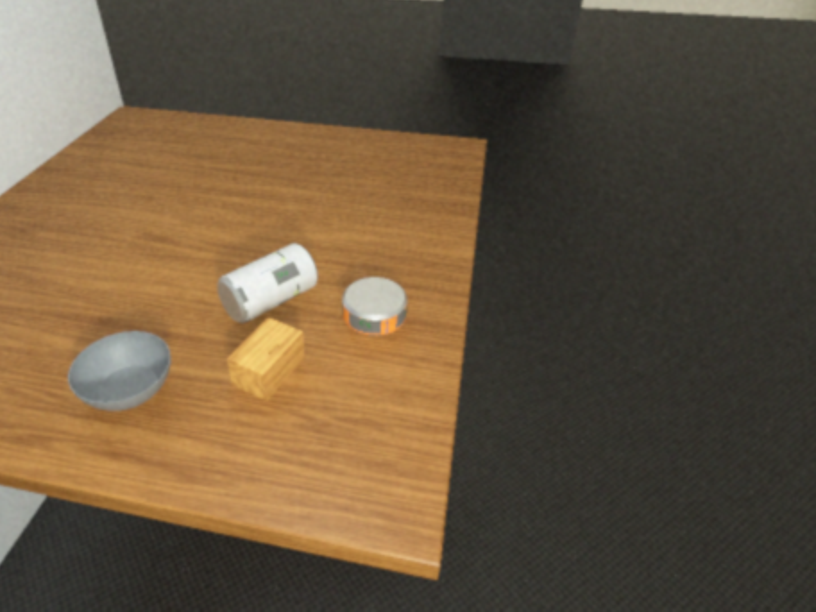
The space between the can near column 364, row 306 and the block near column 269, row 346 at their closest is 7.5 cm.
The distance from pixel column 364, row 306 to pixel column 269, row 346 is 13.7 cm.
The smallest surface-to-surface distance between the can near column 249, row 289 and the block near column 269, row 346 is 3.6 cm.
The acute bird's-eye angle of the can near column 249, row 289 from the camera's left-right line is 45°.
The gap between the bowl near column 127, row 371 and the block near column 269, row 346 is 6.5 cm.
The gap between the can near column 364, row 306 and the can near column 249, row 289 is 4.6 cm.
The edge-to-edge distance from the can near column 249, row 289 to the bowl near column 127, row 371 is 9.9 cm.
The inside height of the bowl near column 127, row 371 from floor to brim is 3.7 cm.
